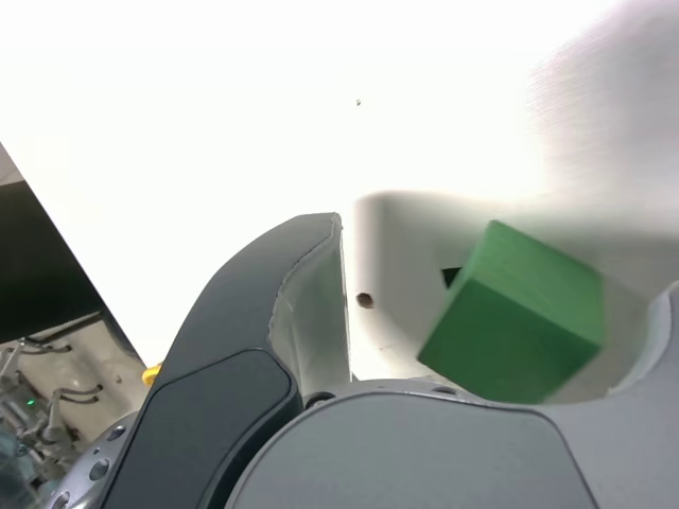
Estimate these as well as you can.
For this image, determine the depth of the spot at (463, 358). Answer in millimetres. 131 mm
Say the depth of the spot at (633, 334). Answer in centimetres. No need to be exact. 14 cm
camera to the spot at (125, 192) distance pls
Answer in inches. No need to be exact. 9 in
